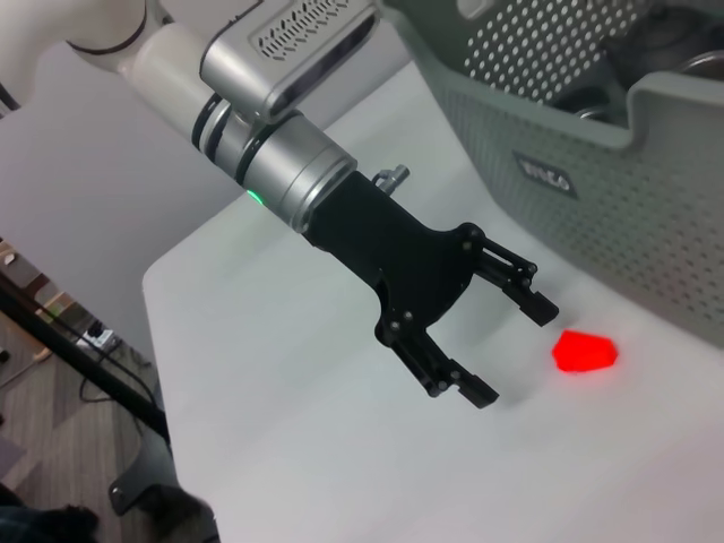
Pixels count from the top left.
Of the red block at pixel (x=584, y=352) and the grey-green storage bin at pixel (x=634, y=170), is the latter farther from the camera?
No
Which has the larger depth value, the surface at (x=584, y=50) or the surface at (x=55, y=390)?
The surface at (x=55, y=390)
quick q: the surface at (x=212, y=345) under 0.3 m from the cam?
No
